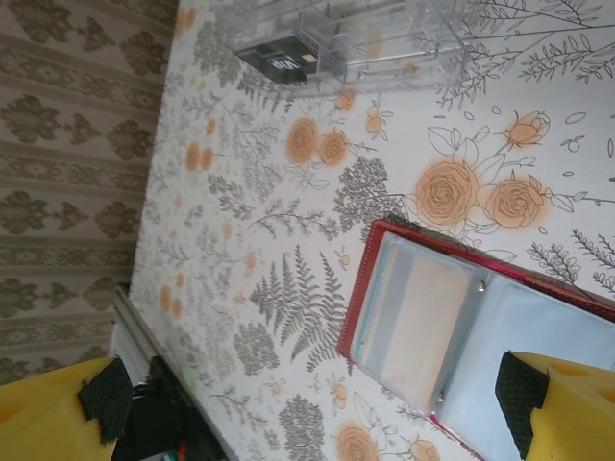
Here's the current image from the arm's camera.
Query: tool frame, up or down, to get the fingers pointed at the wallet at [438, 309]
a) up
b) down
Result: b
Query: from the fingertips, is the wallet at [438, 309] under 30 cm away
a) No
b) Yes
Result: b
